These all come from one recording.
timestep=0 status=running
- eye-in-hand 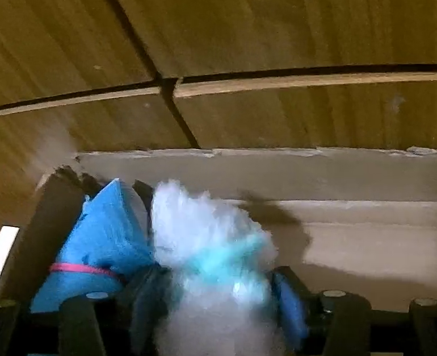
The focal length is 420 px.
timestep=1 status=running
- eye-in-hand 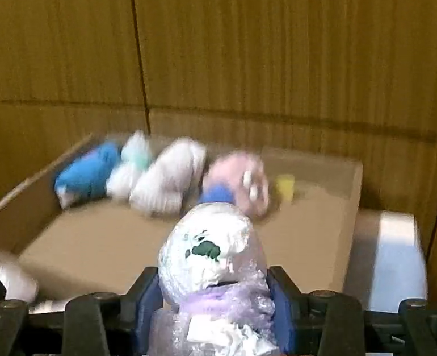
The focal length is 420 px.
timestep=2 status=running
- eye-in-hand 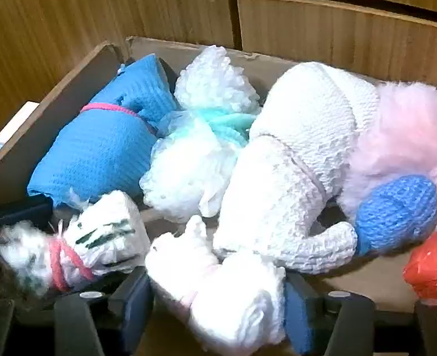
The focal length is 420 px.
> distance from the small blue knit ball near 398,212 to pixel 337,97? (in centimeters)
Approx. 5.2cm
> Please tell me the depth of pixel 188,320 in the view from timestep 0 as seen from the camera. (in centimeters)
Approx. 11.1cm
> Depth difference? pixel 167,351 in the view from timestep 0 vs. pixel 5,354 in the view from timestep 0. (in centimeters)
Approx. 4.4cm
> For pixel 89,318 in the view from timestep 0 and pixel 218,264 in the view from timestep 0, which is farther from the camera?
Pixel 218,264 in the view from timestep 0
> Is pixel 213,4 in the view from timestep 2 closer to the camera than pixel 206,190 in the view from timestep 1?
Yes
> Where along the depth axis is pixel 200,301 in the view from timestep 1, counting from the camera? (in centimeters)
Approx. 11.0cm
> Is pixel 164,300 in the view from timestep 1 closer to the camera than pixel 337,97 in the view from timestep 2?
Yes
